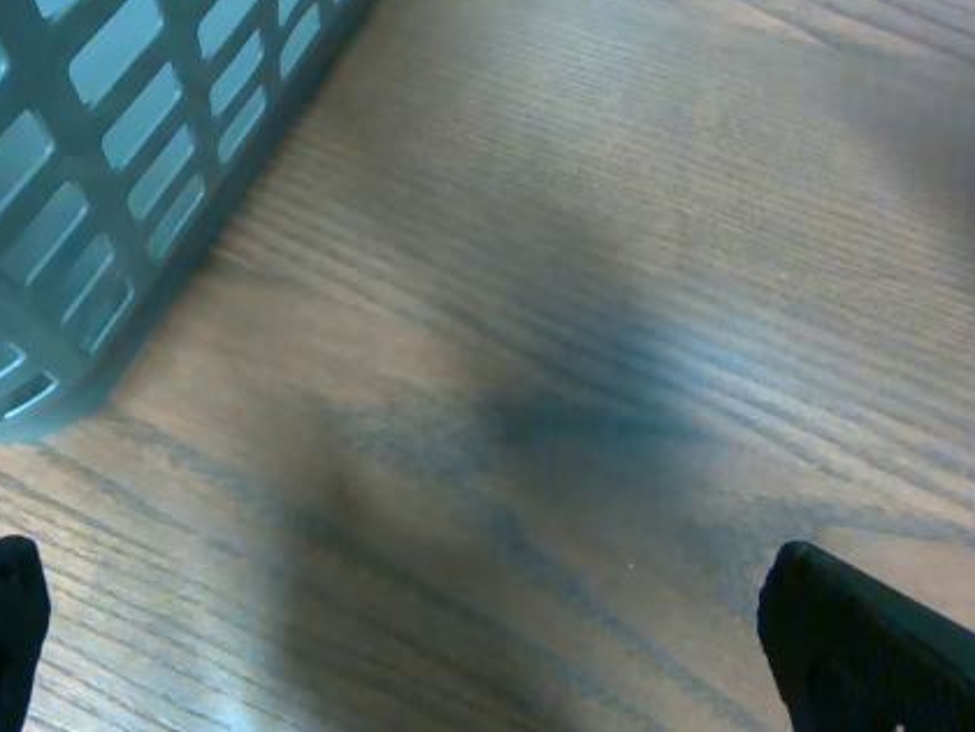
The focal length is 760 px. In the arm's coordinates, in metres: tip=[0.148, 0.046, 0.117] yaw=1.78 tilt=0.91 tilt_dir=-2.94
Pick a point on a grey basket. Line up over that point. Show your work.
Grey basket: pixel (15, 22)
Where the gripper would land: (385, 637)
Error right in the image ≈ -0.061 m
Error up in the image ≈ 0.080 m
Image right, in the arm's axes = (cos(yaw), sin(yaw)) = (cos(1.78), sin(1.78)) = (-0.208, 0.978)
Image up, in the arm's axes = (-sin(yaw), cos(yaw)) = (-0.978, -0.208)
Move = error right × image right + error up × image up = -0.061 × (-0.208, 0.978) + 0.080 × (-0.978, -0.208) = (-0.066, -0.076) m
Target = tip + move = (0.148, 0.046) + (-0.066, -0.076) = (0.082, -0.030) m
Length of the move = √((-0.066)² + (-0.076)²) = 0.101 m
Lined up already (within 0.02 m)? 0.101 ≥ 0.02, so no
